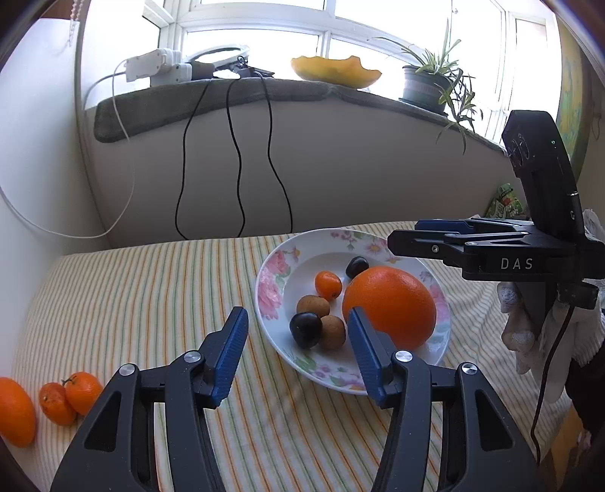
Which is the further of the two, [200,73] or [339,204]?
[339,204]

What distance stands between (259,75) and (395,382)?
425 mm

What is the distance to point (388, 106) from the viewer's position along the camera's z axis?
0.367 m

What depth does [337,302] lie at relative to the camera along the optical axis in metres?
0.210

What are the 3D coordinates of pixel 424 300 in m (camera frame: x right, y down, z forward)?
(0.090, 0.034, 0.145)

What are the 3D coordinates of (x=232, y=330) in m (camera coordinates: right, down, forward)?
(-0.028, 0.034, 0.093)

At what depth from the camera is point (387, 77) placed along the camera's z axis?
0.472 metres

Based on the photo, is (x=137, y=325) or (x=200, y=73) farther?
(x=200, y=73)

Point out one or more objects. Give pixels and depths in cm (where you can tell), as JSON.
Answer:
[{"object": "yellow bowl", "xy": [337, 72], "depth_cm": 31.5}, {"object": "floral plate", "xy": [272, 288], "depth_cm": 19.1}, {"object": "potted plant", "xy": [427, 87], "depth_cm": 38.7}, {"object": "power strip", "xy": [159, 68]}, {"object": "small mandarin", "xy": [328, 285], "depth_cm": 20.3}]

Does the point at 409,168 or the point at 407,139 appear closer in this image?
the point at 407,139

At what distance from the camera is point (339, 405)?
0.143 m

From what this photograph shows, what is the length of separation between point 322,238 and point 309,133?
22.9cm

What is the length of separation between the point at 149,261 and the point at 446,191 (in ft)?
2.285

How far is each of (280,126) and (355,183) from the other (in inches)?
7.86

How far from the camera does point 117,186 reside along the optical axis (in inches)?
12.65

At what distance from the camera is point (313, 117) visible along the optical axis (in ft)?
1.156

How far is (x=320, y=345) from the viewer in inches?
6.60

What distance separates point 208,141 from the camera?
323mm
